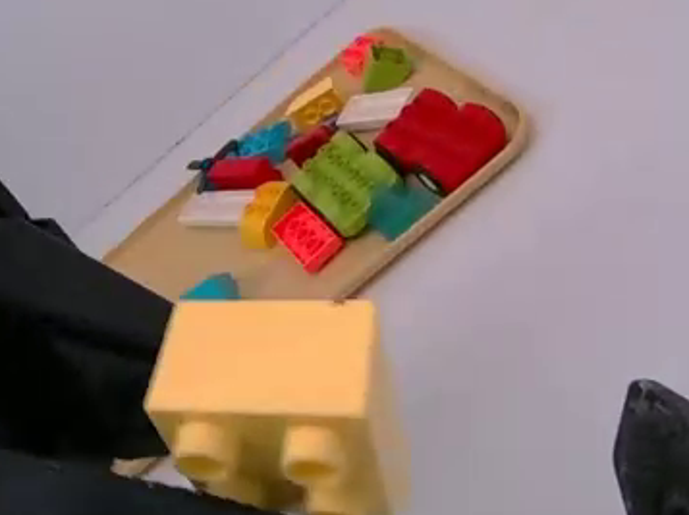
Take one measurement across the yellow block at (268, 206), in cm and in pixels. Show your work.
True span ≈ 5.6 cm
Opposite edges: (248, 246), (282, 181)
Span in the image = √((282 - 248)² + (246 - 181)²) = 73 px
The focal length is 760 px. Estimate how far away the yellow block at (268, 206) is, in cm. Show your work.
Distance from the camera = focal length · true span / span in the image = 760 · 5.6 / 73 = 58.3 cm
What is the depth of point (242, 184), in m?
0.632
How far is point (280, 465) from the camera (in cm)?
10.9
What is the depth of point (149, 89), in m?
0.779
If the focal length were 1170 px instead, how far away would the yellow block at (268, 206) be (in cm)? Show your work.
Distance from the camera = focal length · true span / span in the image = 1170 · 5.6 / 73 = 89.8 cm
